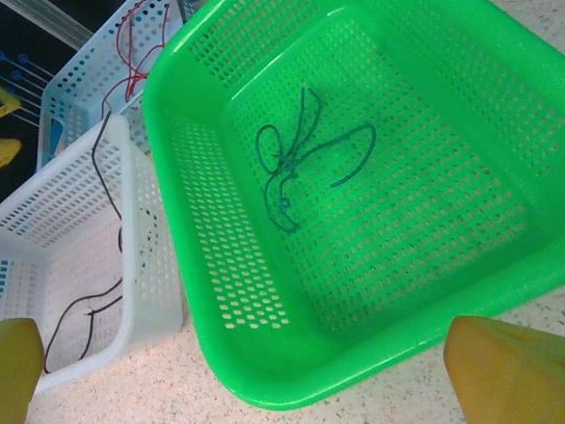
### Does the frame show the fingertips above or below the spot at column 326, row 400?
Above.

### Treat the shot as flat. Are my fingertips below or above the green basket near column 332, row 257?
Below.

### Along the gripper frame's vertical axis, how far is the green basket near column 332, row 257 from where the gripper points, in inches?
Down by 5.1 inches.

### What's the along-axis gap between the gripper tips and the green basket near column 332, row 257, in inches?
8.4 inches.

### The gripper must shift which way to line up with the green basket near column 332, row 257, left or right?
Right.

